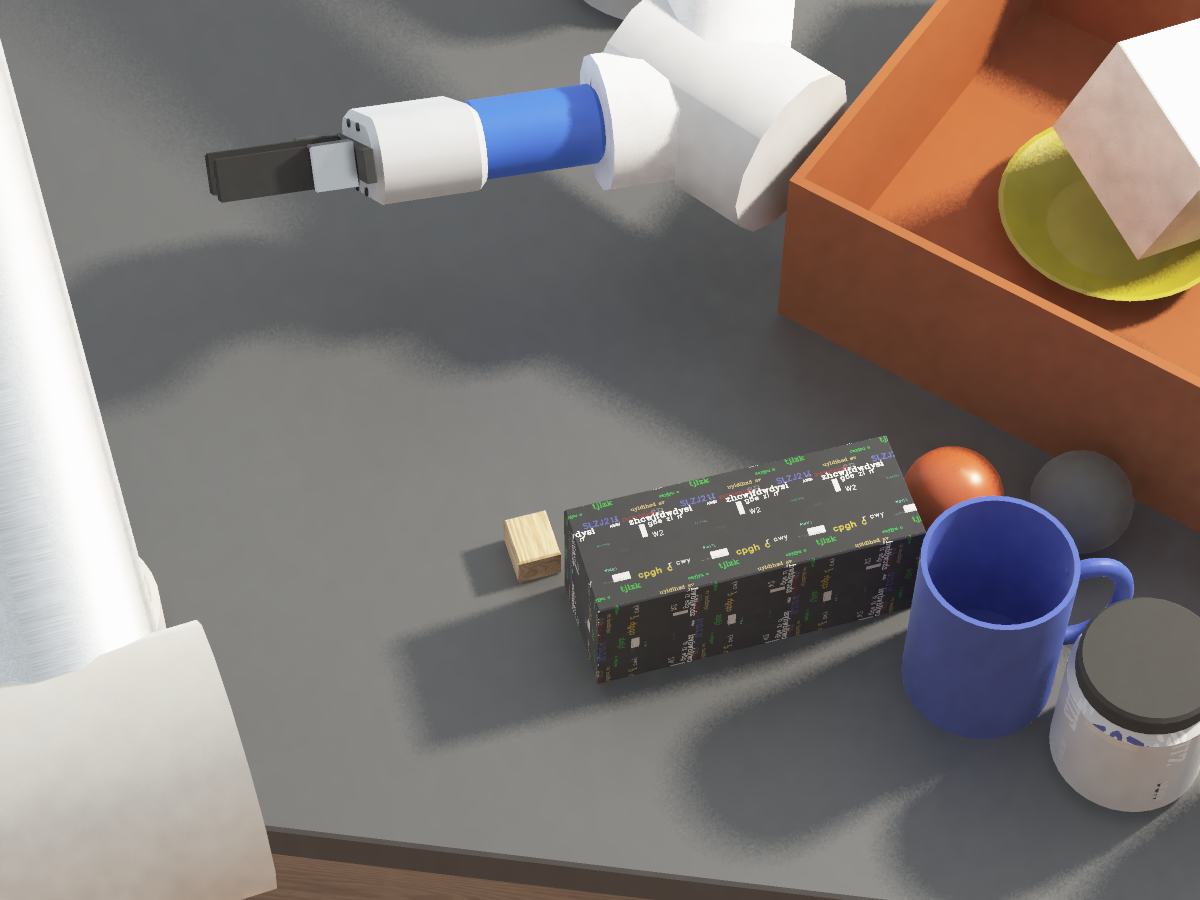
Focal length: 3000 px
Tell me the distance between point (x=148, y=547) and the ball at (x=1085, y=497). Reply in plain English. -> I get 0.51 m.
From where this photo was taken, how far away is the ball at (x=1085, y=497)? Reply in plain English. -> I'd say 1.62 m.
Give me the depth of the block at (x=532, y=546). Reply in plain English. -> It's 1.63 m away.
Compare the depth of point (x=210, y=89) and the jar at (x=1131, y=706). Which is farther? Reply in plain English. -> Looks like point (x=210, y=89).
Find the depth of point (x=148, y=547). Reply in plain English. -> It's about 1.66 m away.
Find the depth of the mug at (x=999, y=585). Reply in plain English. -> Close to 1.61 m.
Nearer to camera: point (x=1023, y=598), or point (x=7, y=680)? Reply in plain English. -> Point (x=7, y=680), by the look of it.
